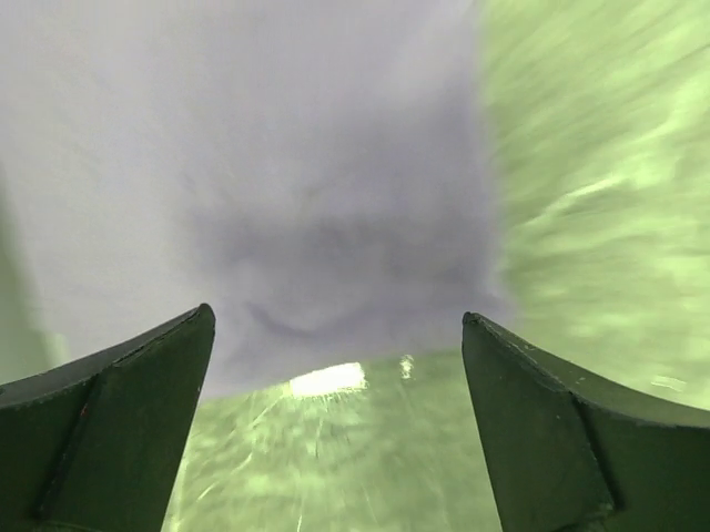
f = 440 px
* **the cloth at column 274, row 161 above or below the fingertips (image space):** Above.
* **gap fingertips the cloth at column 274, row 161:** 11.5 cm.
